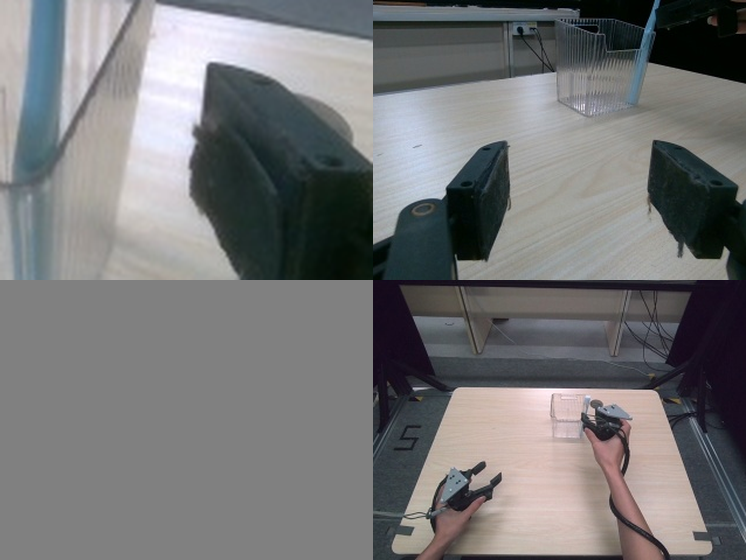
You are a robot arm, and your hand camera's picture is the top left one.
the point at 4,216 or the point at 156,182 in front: the point at 4,216
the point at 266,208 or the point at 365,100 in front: the point at 266,208
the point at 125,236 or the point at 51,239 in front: the point at 51,239
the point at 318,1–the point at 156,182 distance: 55.2 in
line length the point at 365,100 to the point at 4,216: 9.1 in
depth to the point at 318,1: 62.1 in
